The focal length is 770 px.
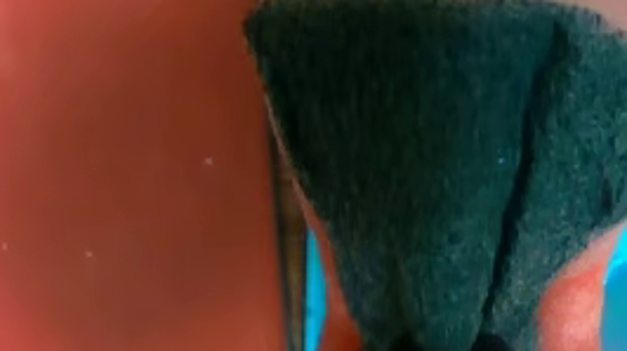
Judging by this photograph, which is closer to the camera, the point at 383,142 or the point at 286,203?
the point at 383,142

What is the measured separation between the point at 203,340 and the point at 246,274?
0.038m

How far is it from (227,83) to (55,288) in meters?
0.122

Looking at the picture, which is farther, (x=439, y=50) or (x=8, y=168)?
(x=8, y=168)

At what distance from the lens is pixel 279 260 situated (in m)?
0.346

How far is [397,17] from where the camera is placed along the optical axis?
8.0 cm

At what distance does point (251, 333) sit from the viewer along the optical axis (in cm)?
35.9

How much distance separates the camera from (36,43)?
33.0cm

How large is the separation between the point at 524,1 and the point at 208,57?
25.3cm

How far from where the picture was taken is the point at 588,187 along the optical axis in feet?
0.276

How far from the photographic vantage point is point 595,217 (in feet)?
0.282

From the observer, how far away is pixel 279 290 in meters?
0.350

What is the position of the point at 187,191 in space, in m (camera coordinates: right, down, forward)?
(-0.052, 0.006, 0.342)

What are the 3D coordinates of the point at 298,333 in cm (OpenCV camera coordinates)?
(-0.5, 7.0, 35.5)

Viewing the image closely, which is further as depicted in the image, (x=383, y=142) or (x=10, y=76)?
(x=10, y=76)

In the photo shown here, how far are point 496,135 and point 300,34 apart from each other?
2.4 centimetres

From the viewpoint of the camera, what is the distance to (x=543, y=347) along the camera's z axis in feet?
0.299

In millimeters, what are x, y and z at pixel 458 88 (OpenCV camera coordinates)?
(15, -9, 80)

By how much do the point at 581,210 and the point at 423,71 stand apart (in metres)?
0.025

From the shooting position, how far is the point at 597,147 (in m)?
0.082

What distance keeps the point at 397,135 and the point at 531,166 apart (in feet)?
0.049
